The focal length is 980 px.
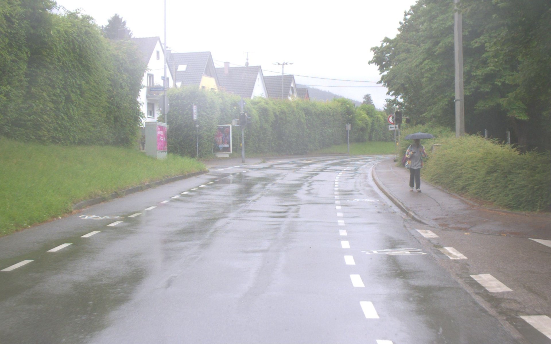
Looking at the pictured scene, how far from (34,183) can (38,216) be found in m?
4.05

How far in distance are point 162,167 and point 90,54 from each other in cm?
458

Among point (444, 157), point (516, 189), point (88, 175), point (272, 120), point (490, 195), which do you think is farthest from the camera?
point (272, 120)

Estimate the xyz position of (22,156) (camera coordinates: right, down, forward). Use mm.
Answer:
(-6567, -321, 25728)

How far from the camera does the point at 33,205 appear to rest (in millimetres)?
18465

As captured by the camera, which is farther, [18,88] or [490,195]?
[18,88]

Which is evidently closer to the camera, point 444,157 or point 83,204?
point 83,204

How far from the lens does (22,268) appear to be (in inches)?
483

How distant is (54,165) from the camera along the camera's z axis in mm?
26580

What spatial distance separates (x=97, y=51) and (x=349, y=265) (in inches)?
919

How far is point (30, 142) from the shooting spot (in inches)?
1117

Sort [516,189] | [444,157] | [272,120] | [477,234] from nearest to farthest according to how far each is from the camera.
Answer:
[477,234] < [516,189] < [444,157] < [272,120]

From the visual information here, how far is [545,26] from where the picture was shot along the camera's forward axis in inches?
786

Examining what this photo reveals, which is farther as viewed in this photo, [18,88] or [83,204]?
[18,88]

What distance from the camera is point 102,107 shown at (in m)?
36.2

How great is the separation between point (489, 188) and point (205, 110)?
120 feet

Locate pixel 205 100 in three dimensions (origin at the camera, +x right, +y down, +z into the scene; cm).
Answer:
(-401, -398, 5808)

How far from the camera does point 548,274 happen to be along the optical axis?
11916 millimetres

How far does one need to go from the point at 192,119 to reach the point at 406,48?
25.1m

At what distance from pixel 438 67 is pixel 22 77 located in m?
25.4

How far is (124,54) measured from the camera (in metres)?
41.6

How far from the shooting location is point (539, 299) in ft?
32.6

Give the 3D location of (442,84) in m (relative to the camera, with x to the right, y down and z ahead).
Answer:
(8.64, -4.31, 50.46)
